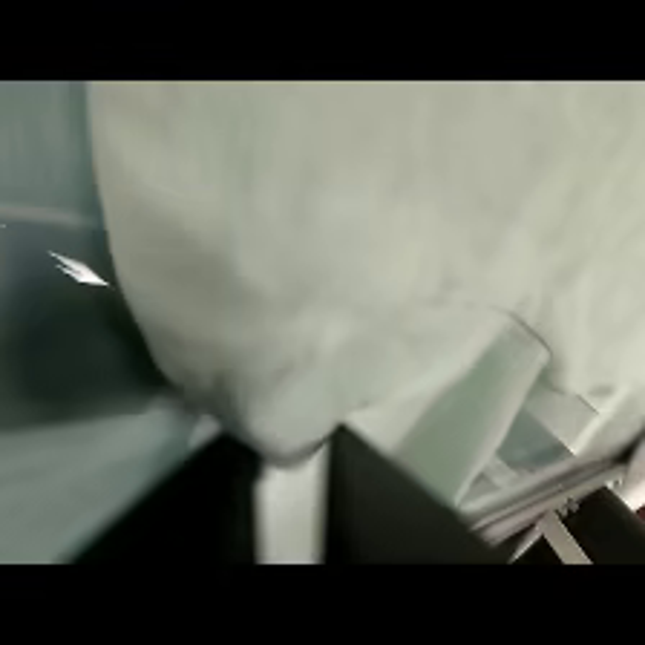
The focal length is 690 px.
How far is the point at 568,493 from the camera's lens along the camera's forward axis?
59.9 cm

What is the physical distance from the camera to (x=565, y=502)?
607mm

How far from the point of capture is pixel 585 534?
607 mm

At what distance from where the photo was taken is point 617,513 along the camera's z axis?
0.61 m

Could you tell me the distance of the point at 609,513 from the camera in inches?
24.19

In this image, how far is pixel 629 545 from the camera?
0.59 m

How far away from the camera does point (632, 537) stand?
597mm

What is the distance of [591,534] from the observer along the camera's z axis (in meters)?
0.60
